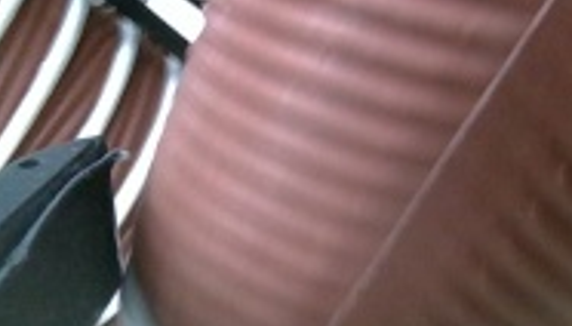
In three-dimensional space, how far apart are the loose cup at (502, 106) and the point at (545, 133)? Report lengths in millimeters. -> 6mm
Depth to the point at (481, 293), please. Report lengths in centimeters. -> 7.7cm
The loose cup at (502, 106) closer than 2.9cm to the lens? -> No
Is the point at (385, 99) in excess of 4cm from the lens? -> Yes
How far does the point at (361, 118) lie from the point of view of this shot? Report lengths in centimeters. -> 7.3cm
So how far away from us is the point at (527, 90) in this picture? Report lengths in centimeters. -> 6.6cm
